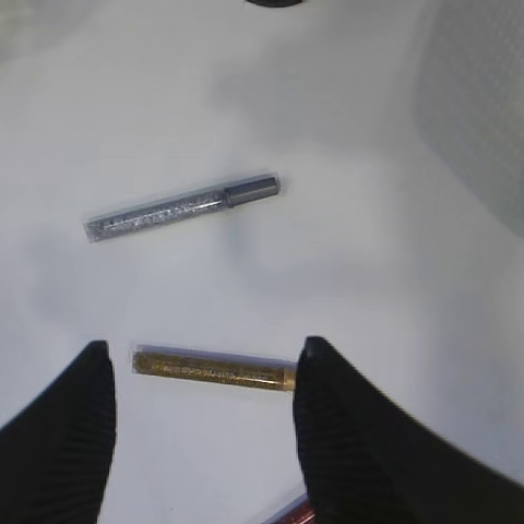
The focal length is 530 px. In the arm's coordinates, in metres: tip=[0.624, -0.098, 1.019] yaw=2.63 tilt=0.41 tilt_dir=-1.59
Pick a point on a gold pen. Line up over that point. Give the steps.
Gold pen: at (213, 368)
Where the gripper would land: (266, 258)
Error right in the image: about -0.033 m
Error up in the image: about -0.069 m
Image right, in the arm's axes = (cos(yaw), sin(yaw)) = (cos(2.63), sin(2.63)) = (-0.872, 0.490)
Image up, in the arm's axes = (-sin(yaw), cos(yaw)) = (-0.490, -0.872)
Move = error right * image right + error up * image up = -0.033 * (-0.872, 0.490) + (-0.069) * (-0.490, -0.872) = (0.063, 0.044) m
Target = tip + move = (0.624, -0.098) + (0.063, 0.044) = (0.687, -0.054) m
Length of the move = sqrt(0.063^2 + 0.044^2) = 0.077 m
Lined up before moving (within 0.02 m)? 0.077 >= 0.02, so no
